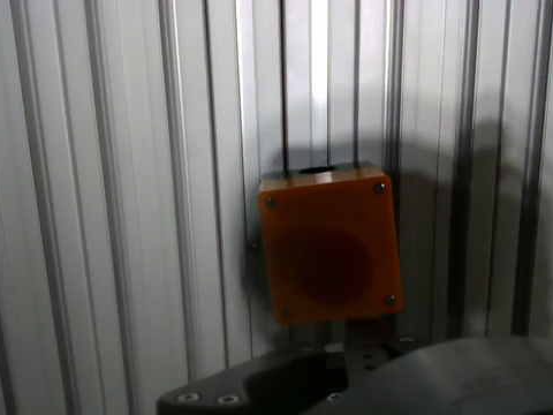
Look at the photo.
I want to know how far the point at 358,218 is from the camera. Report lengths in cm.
27.8 cm.

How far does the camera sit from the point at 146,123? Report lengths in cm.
32.9 cm.

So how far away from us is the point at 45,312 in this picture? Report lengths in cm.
36.0 cm.

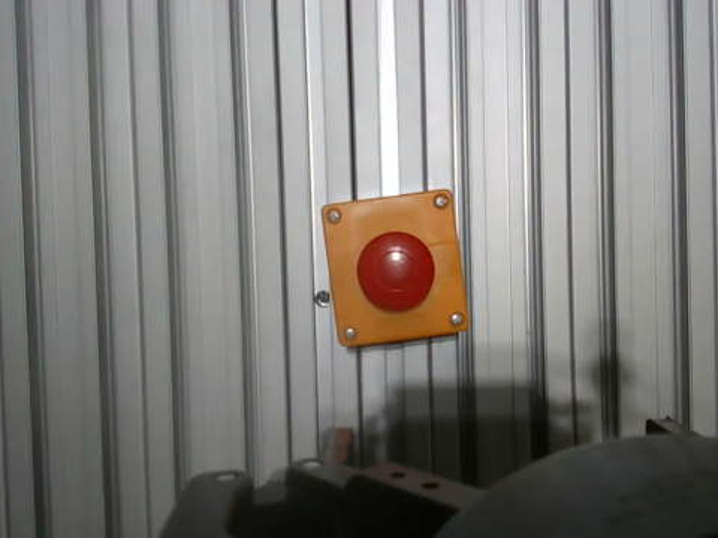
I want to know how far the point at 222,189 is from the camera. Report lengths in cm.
42.7 cm.

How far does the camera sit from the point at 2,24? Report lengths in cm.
43.0 cm.

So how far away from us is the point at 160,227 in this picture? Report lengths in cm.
42.9 cm.

